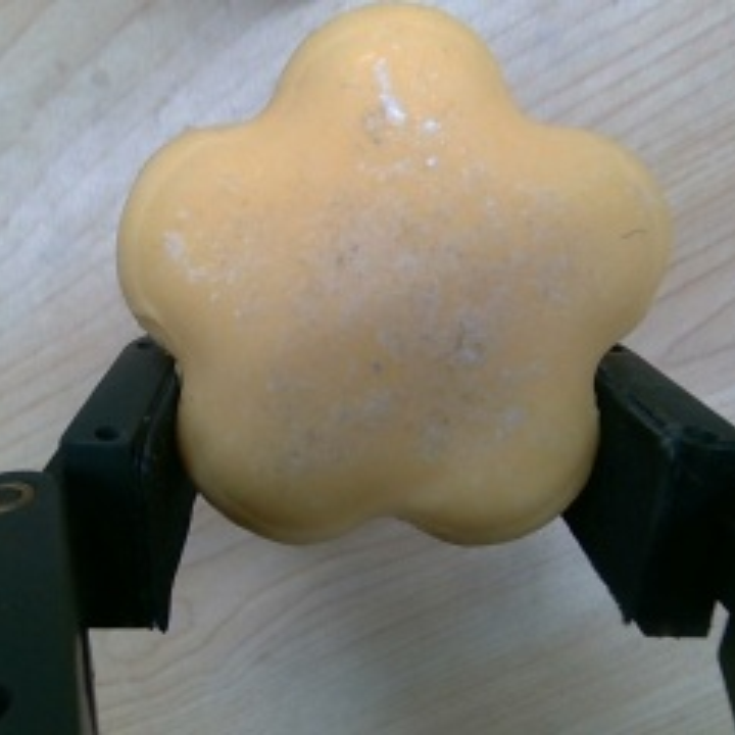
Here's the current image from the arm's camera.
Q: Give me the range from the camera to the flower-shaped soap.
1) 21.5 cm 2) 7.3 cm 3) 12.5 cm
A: 2)
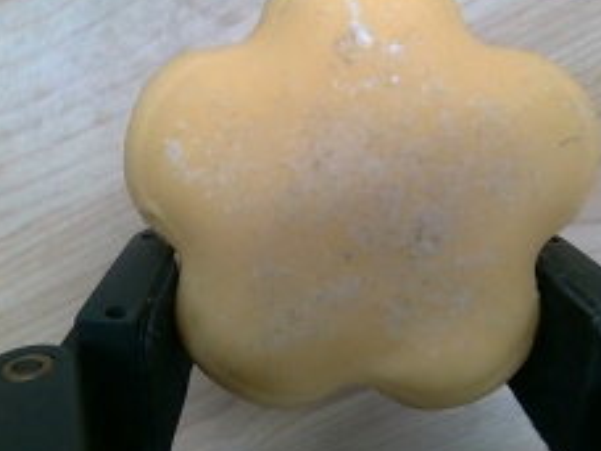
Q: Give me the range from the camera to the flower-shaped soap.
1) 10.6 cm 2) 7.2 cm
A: 2)
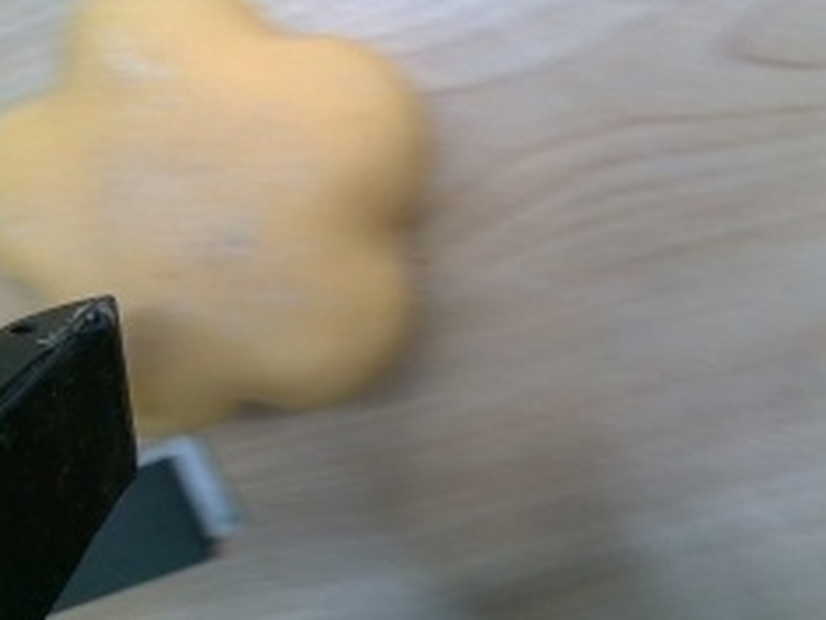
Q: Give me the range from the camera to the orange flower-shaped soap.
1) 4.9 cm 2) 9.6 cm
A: 2)
